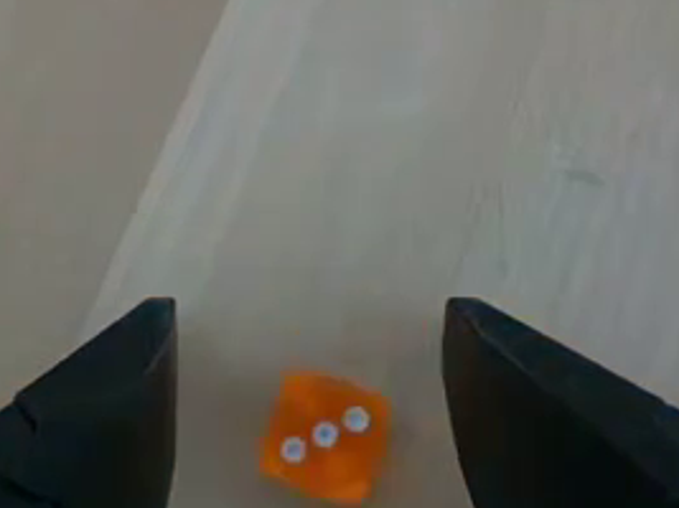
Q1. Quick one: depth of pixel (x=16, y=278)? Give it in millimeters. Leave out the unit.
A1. 113

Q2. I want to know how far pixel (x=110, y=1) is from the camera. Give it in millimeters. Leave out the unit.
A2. 124

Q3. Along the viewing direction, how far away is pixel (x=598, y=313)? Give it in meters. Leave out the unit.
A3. 0.119

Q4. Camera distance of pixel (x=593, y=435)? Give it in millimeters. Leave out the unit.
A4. 75

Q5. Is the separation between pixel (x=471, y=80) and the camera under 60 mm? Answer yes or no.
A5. no

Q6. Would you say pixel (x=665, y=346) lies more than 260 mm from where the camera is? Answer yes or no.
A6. no

